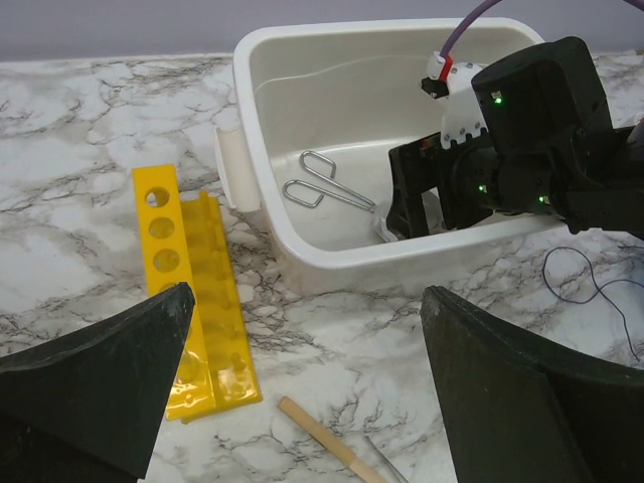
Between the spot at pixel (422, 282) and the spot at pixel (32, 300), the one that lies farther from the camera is the spot at pixel (422, 282).
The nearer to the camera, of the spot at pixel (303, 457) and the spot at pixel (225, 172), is the spot at pixel (225, 172).
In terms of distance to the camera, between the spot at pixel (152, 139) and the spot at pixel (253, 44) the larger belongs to the spot at pixel (152, 139).
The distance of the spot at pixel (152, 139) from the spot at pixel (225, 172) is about twenty-three centimetres.
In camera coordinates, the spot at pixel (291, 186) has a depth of fifty centimetres.
